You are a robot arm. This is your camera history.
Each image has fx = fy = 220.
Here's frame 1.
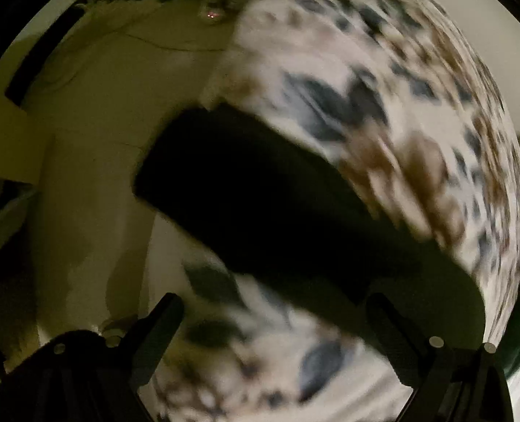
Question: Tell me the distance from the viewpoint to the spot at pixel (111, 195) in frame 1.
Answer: The spot at pixel (111, 195) in frame 1 sits about 0.39 meters away.

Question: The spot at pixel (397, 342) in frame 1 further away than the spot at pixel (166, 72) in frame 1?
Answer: No

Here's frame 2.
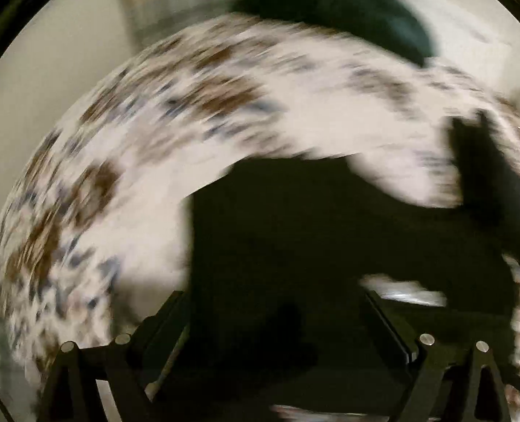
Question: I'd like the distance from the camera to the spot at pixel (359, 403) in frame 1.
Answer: Maybe 0.10 meters.

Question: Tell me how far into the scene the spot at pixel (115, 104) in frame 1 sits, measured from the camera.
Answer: Close to 0.38 meters.

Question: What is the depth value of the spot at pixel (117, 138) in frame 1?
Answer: Roughly 0.39 meters from the viewpoint.

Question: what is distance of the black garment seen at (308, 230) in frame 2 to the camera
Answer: 0.22 meters from the camera.

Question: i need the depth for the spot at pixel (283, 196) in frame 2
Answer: 0.25 meters.

